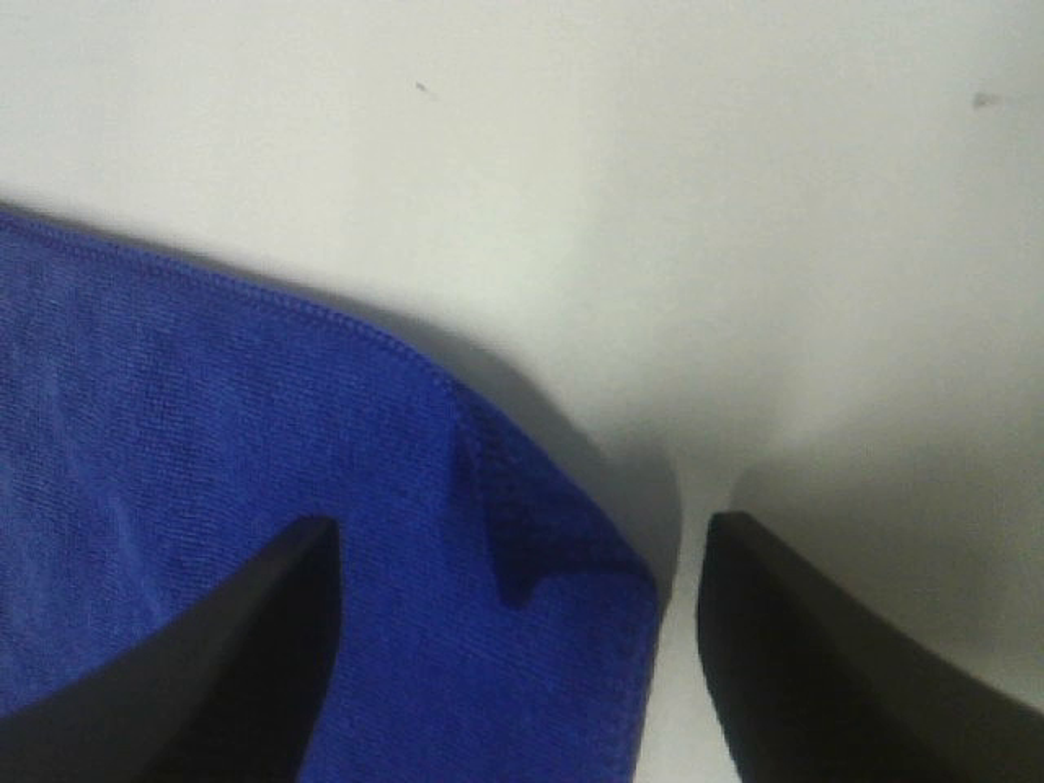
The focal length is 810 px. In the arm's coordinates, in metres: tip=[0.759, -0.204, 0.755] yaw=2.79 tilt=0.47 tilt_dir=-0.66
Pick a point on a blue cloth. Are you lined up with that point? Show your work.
Blue cloth: pixel (190, 408)
Going straight down, the gripper lands at: (538, 560)
Gap right in the image: about -0.081 m
Gap up in the image: about 0.011 m
Image right, in the arm's axes = (cos(yaw), sin(yaw)) = (cos(2.79), sin(2.79)) = (-0.939, 0.344)
Image up, in the arm's axes = (-sin(yaw), cos(yaw)) = (-0.344, -0.939)
Move = gap right * image right + gap up * image up = -0.081 * (-0.939, 0.344) + 0.011 * (-0.344, -0.939) = (0.072, -0.038) m
Goal = tip + move = (0.759, -0.204) + (0.072, -0.038) = (0.831, -0.242) m
Distance to move = sqrt(0.072^2 + (-0.038)^2) = 0.081 m
Lined up (within 0.02 m)? 0.081 >= 0.02, so no
